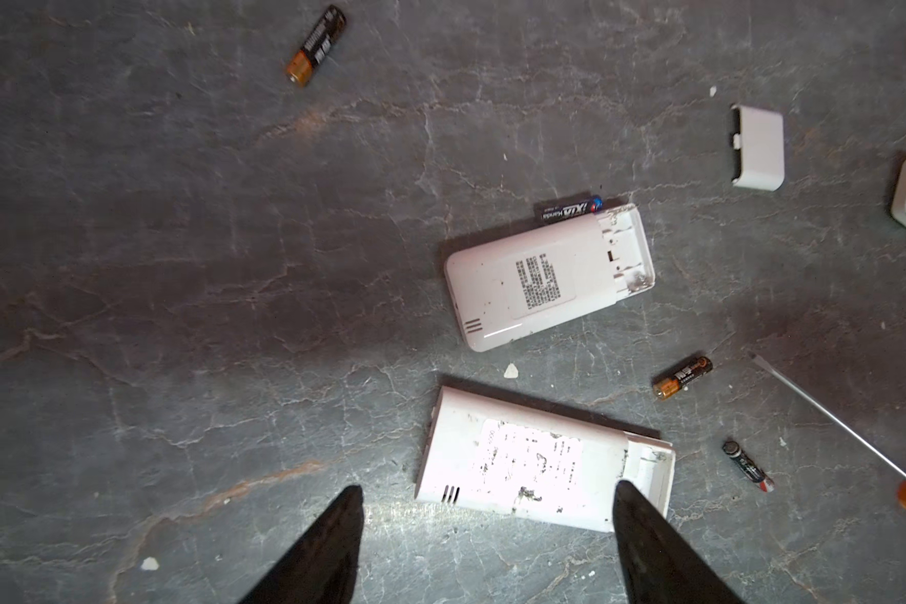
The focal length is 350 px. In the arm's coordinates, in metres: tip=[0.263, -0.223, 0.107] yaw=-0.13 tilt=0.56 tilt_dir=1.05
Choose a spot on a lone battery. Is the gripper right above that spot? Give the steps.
Lone battery: at (316, 44)
Spot straight below the gripper: (444, 419)
Offset right in the image ≈ -0.065 m
Offset up in the image ≈ 0.181 m
Image right, in the arm's axes = (cos(yaw), sin(yaw)) = (cos(-0.13), sin(-0.13)) = (0.992, -0.130)
Image up, in the arm's axes = (-sin(yaw), cos(yaw)) = (0.130, 0.992)
Move = offset right * image right + offset up * image up = -0.065 * (0.992, -0.130) + 0.181 * (0.130, 0.992) = (-0.041, 0.188) m
New position = tip + move = (0.263, -0.223) + (-0.041, 0.188) = (0.222, -0.035) m
Length of the move = sqrt((-0.041)^2 + 0.188^2) = 0.192 m
Lined up (within 0.02 m)? 0.192 >= 0.02, so no
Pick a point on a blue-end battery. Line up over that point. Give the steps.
Blue-end battery: at (567, 210)
Spot straight below the gripper: (444, 419)
Offset right in the image ≈ 0.075 m
Offset up in the image ≈ 0.110 m
Image right, in the arm's axes = (cos(yaw), sin(yaw)) = (cos(-0.13), sin(-0.13)) = (0.992, -0.130)
Image up, in the arm's axes = (-sin(yaw), cos(yaw)) = (0.130, 0.992)
Move = offset right * image right + offset up * image up = 0.075 * (0.992, -0.130) + 0.110 * (0.130, 0.992) = (0.089, 0.099) m
New position = tip + move = (0.263, -0.223) + (0.089, 0.099) = (0.352, -0.124) m
Length of the move = sqrt(0.089^2 + 0.099^2) = 0.133 m
Lined up before the move (within 0.02 m)? 0.133 >= 0.02, so no
